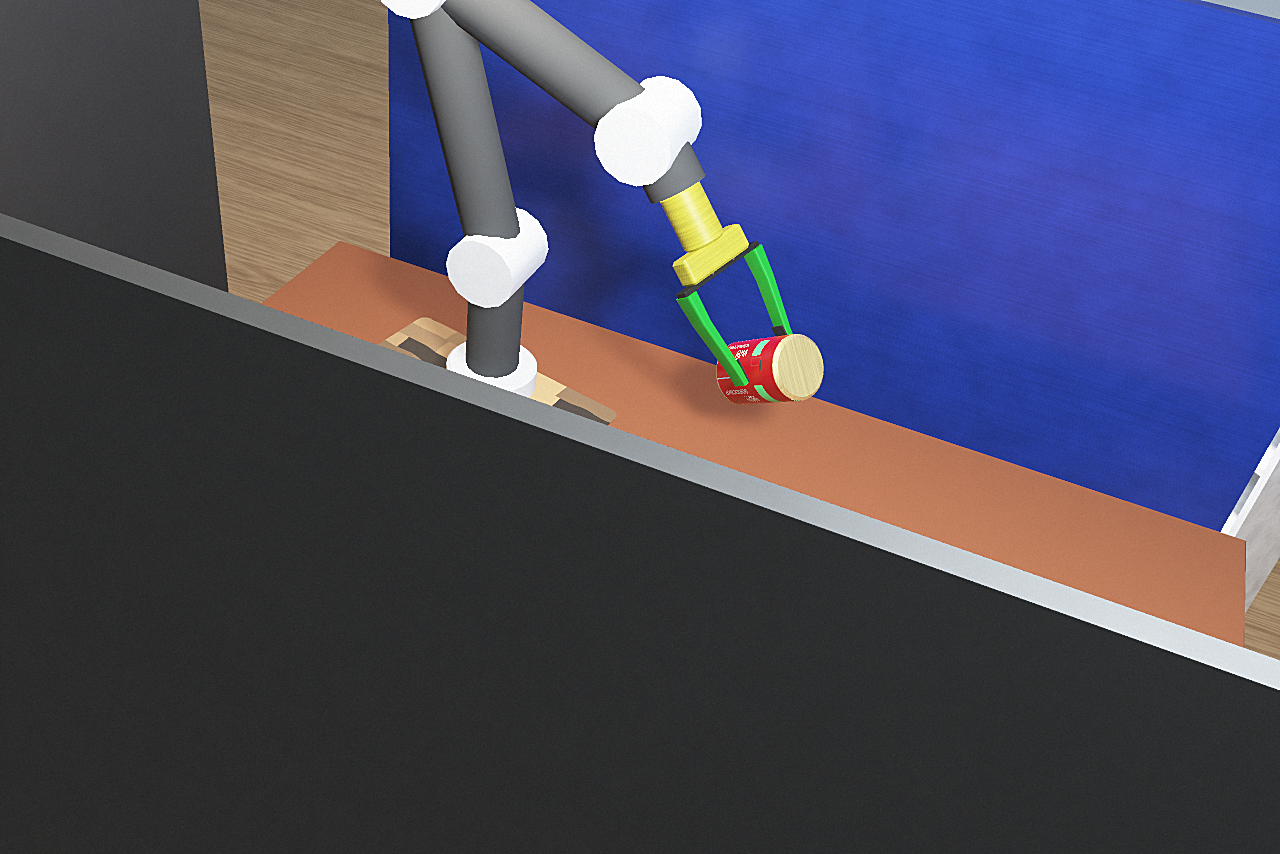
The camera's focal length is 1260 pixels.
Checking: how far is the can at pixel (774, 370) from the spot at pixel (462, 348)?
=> About 0.44 metres.
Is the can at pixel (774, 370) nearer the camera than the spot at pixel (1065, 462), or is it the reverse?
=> The can at pixel (774, 370).
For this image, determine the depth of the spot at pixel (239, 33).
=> About 4.50 metres.
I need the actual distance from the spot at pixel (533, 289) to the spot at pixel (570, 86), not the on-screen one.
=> About 0.66 metres.
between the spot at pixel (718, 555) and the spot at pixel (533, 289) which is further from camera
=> The spot at pixel (533, 289).
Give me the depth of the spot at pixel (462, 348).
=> About 1.60 metres.
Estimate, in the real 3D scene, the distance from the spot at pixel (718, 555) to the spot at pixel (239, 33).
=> About 4.36 metres.
